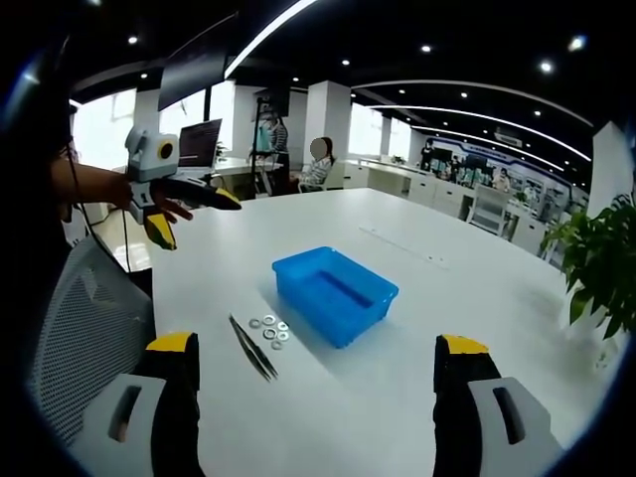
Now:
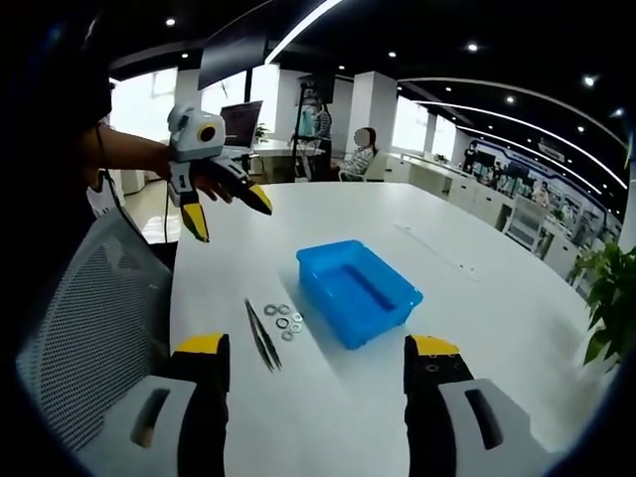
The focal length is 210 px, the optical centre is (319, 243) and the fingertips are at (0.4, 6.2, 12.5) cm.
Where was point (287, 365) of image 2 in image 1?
[282, 373]
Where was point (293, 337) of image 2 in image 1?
[282, 345]
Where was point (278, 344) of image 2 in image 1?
[270, 354]
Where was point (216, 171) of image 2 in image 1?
[176, 185]
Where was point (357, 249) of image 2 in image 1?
[329, 255]
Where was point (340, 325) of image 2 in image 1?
[325, 327]
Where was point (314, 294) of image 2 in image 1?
[295, 302]
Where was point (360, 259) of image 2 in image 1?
[333, 264]
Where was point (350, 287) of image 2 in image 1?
[327, 291]
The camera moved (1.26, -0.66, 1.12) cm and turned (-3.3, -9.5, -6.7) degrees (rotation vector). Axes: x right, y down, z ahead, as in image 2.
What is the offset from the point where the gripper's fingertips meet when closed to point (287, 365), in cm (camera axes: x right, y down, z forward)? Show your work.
Match in image 1: (282, 373)
Lens distortion: too large to triangulate
Depth ≈ 21.1 cm
Right of the camera ≈ -3.7 cm
Down from the camera ≈ 14.1 cm
Offset = (right, down, depth) − fingertips = (-3.7, 14.1, 21.1) − (0.4, 6.2, 12.5) = (-4.1, 7.9, 8.6) cm
Between the fingers? no
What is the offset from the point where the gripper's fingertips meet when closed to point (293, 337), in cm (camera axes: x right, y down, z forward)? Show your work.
Match in image 1: (282, 345)
Lens distortion: too large to triangulate
Depth ≈ 24.7 cm
Right of the camera ≈ -3.3 cm
Down from the camera ≈ 12.0 cm
Offset = (right, down, depth) − fingertips = (-3.3, 12.0, 24.7) − (0.4, 6.2, 12.5) = (-3.7, 5.8, 12.2) cm
Between the fingers? no
